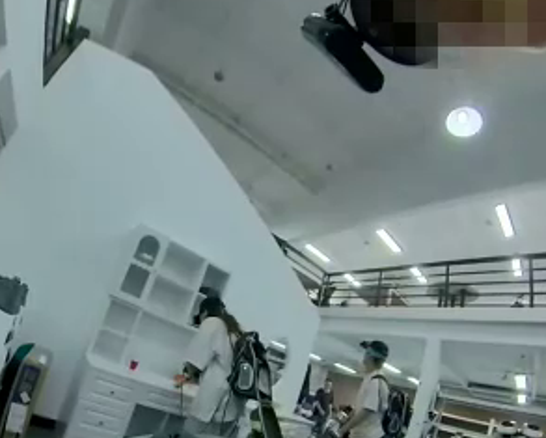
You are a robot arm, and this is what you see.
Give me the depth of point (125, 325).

Close to 5.9 feet.

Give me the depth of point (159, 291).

Close to 6.8 feet.

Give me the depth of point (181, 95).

Close to 19.6 feet.

